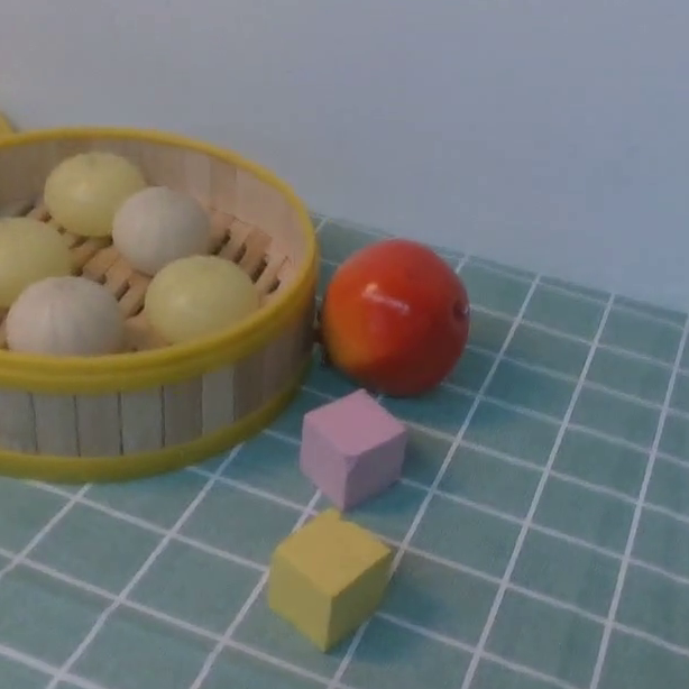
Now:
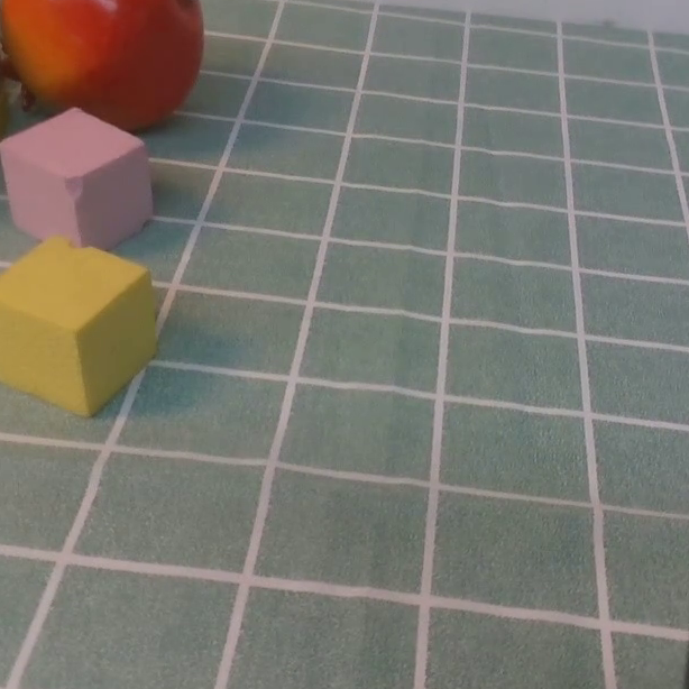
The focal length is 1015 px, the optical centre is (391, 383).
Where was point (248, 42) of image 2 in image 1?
[500, 318]
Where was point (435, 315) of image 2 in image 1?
[601, 616]
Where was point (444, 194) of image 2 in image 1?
[632, 498]
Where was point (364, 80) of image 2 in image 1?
[587, 371]
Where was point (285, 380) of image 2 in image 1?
[472, 652]
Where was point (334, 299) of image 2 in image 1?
[524, 583]
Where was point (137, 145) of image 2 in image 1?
[401, 430]
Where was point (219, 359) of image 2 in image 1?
[426, 621]
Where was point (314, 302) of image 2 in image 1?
[507, 583]
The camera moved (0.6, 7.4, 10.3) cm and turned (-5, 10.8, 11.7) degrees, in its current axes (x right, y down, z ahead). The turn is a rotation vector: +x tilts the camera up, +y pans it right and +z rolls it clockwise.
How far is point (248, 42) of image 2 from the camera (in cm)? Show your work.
In image 1: (500, 318)
Lens distortion: small
With the camera's turn undone = (500, 318) rotated by (5, -10.8, -11.7) degrees = (285, 227)
Parallax in y = 227 − 42 = 185 px
Pixels from centre = 227 − 383 = -156 px
Depth = (focal length × move down − pixels from centre × move ahead) / parallax = (1015 × 7.4 − (-156) × 10.3) / 185 = (7511 − (-1606.8)) / 185 = 9117.8 / 185 = 49.3 cm
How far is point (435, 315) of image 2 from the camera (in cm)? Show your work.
In image 1: (601, 616)
Lens distortion: small
With the camera's turn undone = (601, 616) rotated by (5, -10.8, -11.7) degrees = (438, 494)
Parallax in y = 494 − 315 = 179 px
Pixels from centre = 494 − 383 = 111 px
Depth = (focal length × move down − pixels from centre × move ahead) / parallax = (1015 × 7.4 − 111 × 10.3) / 179 = (7511 − 1143.3) / 179 = 6367.7 / 179 = 35.6 cm
